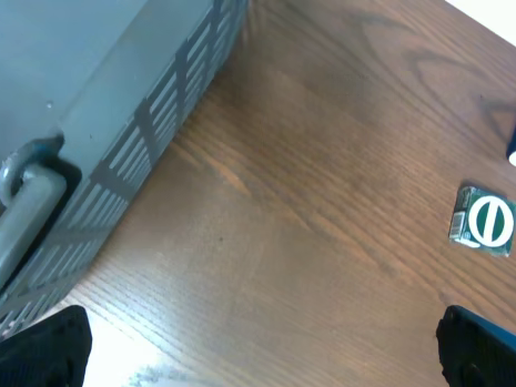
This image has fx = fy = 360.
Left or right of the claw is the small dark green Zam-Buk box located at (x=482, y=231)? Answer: Right.
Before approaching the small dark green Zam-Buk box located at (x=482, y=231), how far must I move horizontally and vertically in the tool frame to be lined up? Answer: 24.8 centimeters to the right; 13.6 centimeters down.
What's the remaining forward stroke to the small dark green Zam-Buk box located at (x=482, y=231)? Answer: 27.5 centimeters.
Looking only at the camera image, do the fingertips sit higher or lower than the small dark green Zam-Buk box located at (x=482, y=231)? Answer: Lower.
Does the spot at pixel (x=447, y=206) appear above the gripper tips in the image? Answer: Yes.
